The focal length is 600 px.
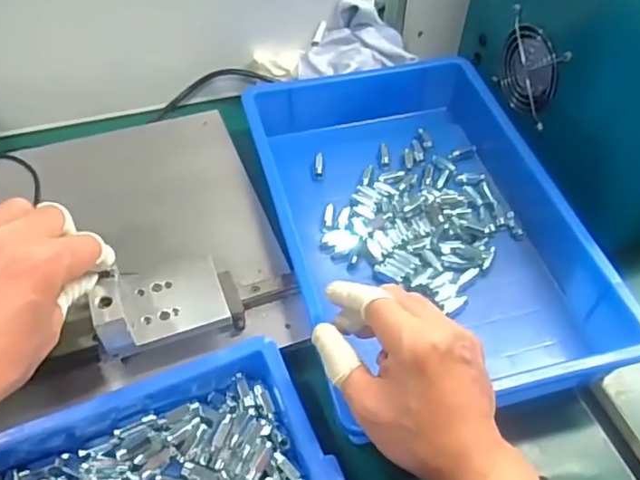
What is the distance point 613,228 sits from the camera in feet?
1.708

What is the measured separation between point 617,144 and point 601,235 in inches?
3.35

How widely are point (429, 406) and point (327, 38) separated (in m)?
0.442

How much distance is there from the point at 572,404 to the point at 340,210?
0.848 ft

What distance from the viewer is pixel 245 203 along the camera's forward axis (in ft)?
1.774

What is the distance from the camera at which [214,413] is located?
0.433m

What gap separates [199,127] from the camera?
2.007 ft

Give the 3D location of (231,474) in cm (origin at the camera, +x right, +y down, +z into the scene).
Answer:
(-6.0, 15.9, 40.7)

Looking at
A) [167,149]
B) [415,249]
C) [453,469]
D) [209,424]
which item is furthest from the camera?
[167,149]

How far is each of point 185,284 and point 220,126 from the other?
0.722ft

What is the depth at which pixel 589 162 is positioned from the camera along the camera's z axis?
0.530m

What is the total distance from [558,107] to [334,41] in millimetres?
246

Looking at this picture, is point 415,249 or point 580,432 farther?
point 415,249

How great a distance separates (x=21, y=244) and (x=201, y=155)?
0.291 metres

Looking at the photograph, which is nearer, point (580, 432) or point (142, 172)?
point (580, 432)

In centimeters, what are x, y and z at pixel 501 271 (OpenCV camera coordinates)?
(16.3, 2.8, 52.9)

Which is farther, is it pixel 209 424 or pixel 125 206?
pixel 125 206

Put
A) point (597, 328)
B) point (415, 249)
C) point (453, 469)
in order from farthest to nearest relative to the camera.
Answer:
point (415, 249)
point (597, 328)
point (453, 469)

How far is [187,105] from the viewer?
662 millimetres

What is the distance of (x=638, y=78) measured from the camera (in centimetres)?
46.1

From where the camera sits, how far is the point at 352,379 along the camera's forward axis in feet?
1.195

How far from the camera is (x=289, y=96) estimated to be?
60.9cm

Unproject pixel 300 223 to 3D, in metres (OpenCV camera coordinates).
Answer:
(-0.017, -0.016, 0.557)
